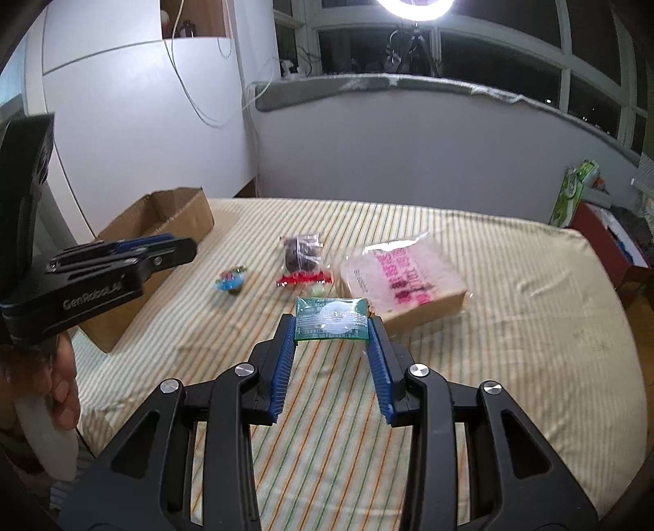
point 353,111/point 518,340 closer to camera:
point 518,340
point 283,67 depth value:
33 inches
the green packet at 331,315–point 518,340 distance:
7 inches
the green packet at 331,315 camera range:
4 inches
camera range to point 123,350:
7 inches
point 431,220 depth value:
12 inches
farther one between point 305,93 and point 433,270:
point 305,93
